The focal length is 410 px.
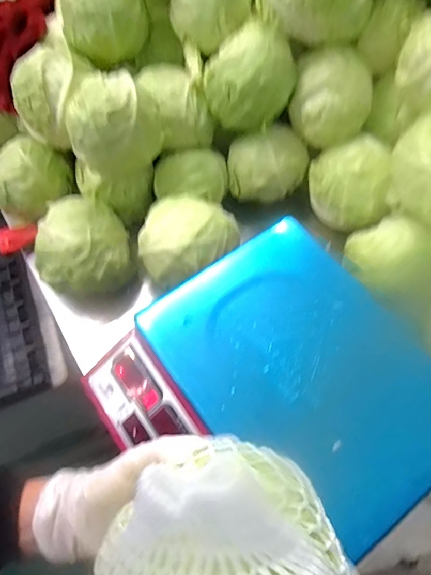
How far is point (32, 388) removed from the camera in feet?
1.896

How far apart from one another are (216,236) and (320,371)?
19.7cm

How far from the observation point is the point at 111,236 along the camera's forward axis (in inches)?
20.31

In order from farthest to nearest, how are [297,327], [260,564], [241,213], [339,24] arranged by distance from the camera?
1. [241,213]
2. [339,24]
3. [297,327]
4. [260,564]

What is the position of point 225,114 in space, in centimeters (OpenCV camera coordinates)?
(1.3, -22.0, 52.1)

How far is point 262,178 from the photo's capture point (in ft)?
1.841

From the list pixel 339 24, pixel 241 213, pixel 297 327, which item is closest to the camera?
pixel 297 327

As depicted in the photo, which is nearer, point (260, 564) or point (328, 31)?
point (260, 564)

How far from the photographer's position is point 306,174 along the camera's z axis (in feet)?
1.943

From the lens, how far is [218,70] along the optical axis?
1.617 feet

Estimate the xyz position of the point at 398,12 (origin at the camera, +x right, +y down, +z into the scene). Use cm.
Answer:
(22.3, -33.7, 50.1)

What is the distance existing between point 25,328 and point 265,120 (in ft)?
1.476

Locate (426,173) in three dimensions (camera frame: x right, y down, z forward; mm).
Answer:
(233, -126, 454)

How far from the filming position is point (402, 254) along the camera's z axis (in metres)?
0.466

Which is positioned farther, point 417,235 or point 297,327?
point 417,235

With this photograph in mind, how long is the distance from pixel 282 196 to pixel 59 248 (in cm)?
31.7

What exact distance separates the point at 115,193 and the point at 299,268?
0.889 feet

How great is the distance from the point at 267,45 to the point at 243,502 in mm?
486

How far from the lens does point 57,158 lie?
0.563m

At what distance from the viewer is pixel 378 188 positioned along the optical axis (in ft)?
1.714

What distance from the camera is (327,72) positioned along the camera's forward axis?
0.500 metres

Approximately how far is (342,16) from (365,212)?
230 mm

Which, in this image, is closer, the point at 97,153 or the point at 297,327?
the point at 297,327
